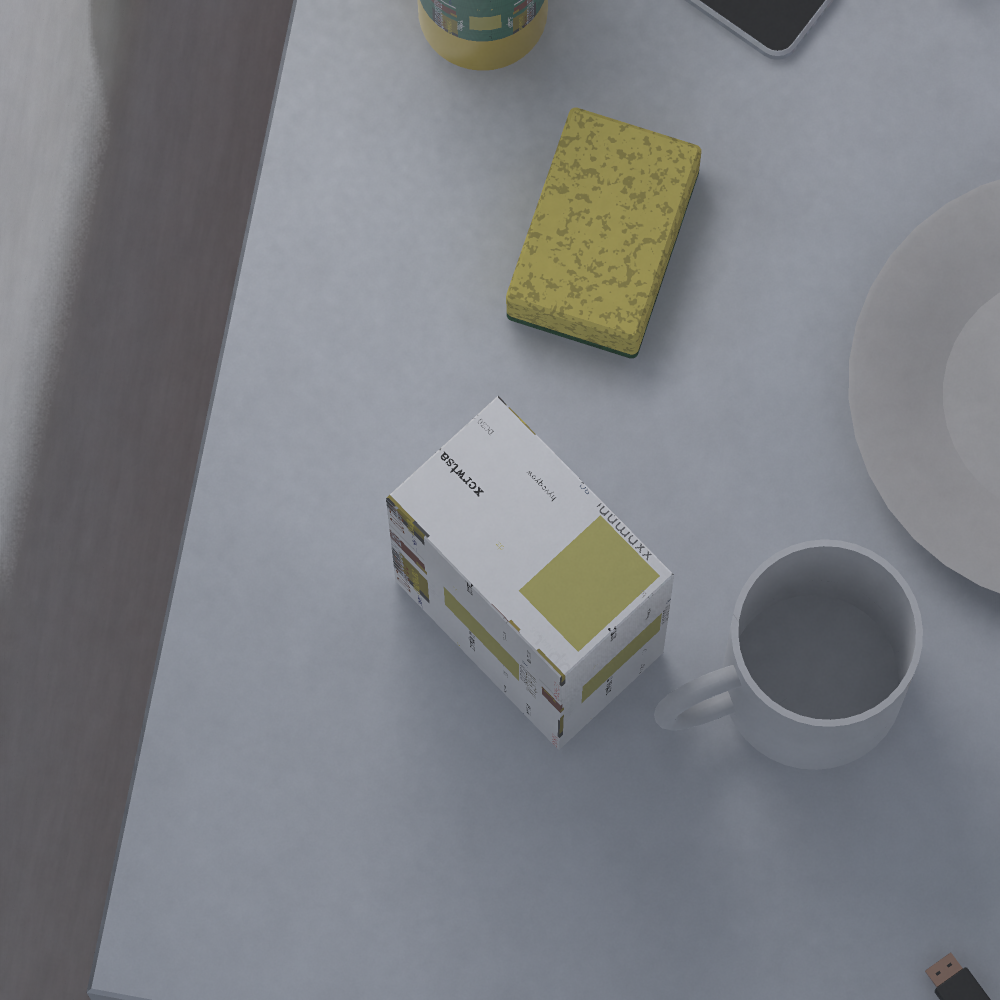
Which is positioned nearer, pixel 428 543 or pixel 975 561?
pixel 428 543

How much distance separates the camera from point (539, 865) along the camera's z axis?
2.06m

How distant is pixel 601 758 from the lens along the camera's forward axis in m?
2.07

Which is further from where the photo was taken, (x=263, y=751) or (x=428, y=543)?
(x=263, y=751)

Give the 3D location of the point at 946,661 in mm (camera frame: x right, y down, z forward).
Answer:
(199, 72, 2083)

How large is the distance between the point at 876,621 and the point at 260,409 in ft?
0.96

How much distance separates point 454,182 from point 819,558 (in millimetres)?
263

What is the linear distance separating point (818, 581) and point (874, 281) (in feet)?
0.47

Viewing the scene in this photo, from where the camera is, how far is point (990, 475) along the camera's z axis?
2.10 meters

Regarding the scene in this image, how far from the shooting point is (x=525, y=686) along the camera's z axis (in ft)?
6.61

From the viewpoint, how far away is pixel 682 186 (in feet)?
6.90

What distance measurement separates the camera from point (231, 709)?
2.08m

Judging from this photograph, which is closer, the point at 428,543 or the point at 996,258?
the point at 428,543

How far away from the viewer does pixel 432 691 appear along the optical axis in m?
2.08

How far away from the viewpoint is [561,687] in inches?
76.35

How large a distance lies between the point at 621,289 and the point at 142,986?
0.38m

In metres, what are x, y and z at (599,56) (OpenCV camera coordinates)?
(0.046, -0.204, 2.152)

